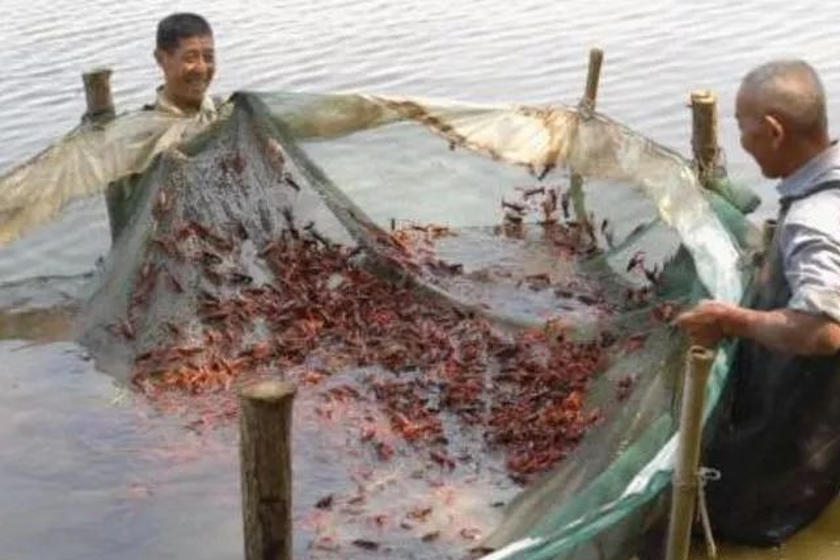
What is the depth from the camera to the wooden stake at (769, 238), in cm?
538.1
